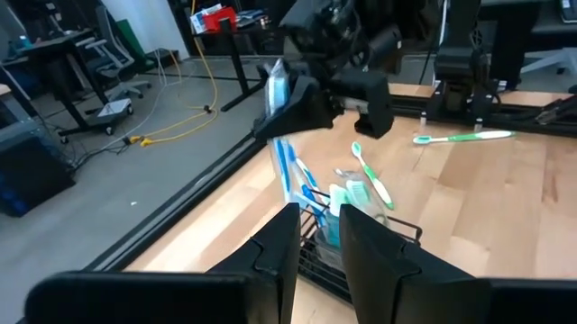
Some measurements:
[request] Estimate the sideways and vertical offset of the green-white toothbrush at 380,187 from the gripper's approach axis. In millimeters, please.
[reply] It's 146 millimeters to the right and 159 millimeters down.
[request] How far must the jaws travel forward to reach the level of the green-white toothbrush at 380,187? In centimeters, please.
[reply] About 37.6 centimeters, forward only.
